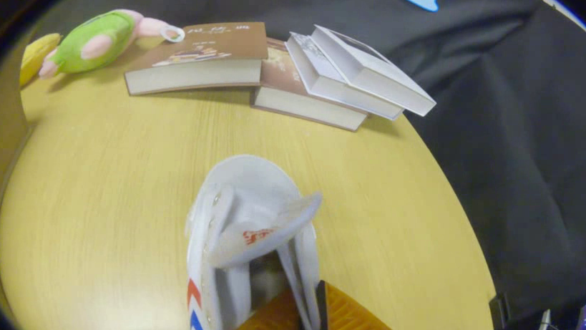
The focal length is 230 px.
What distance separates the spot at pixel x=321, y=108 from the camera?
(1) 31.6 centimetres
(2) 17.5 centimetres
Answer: 1
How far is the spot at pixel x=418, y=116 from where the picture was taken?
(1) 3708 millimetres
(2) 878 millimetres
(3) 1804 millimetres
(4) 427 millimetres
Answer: 2
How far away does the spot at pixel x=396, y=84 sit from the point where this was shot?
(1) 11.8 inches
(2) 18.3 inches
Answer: 1
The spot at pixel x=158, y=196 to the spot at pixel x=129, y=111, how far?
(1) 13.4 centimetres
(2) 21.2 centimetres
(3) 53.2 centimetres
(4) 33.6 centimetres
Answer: 1
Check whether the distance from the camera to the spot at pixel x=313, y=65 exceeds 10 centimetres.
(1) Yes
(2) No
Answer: 1
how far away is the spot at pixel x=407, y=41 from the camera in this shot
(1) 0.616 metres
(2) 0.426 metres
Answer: 1
